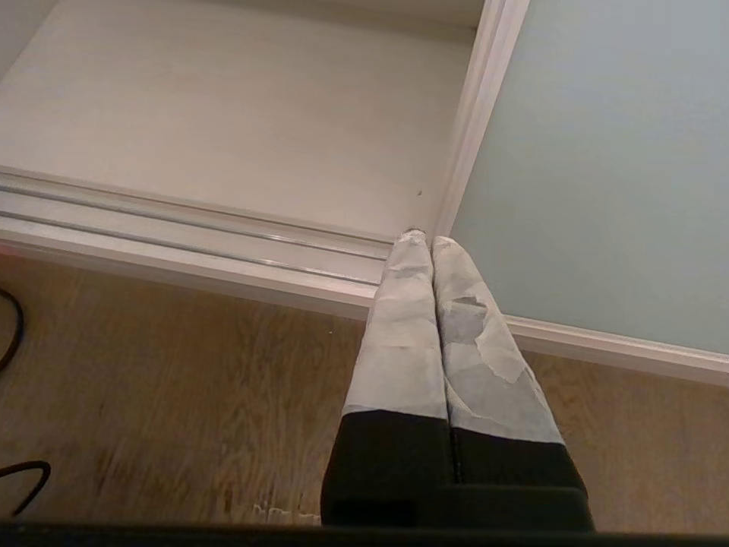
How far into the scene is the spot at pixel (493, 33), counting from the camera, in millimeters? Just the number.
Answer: 281
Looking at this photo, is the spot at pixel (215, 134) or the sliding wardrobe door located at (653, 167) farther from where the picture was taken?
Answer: spot at pixel (215, 134)
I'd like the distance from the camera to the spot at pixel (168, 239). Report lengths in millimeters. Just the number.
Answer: 692
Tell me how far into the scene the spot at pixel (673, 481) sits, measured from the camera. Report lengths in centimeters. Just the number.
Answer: 64.3
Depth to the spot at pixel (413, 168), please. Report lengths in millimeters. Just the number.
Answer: 745
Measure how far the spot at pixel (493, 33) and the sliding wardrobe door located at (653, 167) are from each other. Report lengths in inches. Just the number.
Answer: 7.0
